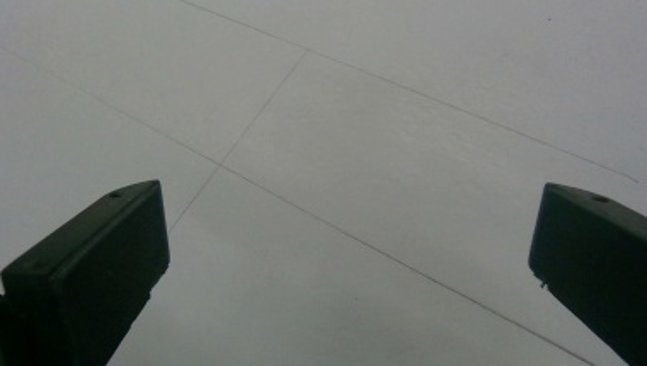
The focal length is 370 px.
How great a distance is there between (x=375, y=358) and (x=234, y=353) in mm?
62

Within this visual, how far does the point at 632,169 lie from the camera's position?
0.190m

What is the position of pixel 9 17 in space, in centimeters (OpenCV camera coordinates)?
(-22.9, -12.0, 25.9)

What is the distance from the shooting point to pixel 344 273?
0.175 meters

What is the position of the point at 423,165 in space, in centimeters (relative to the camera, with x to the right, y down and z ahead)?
(5.2, -0.9, 19.6)

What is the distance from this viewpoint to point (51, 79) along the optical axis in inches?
9.16

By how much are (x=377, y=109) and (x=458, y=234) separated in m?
0.081

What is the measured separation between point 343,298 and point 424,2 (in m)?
0.198

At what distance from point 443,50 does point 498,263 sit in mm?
131

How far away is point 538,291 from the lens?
0.168 m

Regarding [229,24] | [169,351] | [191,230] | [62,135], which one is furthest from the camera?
[229,24]

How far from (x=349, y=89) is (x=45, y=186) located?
0.181 meters

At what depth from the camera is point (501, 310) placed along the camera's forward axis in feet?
0.542

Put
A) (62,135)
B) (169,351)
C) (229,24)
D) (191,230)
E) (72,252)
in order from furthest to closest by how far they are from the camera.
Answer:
(229,24)
(62,135)
(191,230)
(169,351)
(72,252)

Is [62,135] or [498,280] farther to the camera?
[62,135]

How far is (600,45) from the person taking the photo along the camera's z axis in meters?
0.224

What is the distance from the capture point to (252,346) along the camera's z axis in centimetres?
16.4

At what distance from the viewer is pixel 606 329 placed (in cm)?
7.3

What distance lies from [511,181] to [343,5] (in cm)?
15.6

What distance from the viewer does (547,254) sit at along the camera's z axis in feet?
0.283

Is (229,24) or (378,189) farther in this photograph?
(229,24)

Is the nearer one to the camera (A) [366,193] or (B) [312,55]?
(A) [366,193]

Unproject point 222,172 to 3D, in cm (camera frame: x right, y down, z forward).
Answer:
(-5.5, -0.6, 20.0)
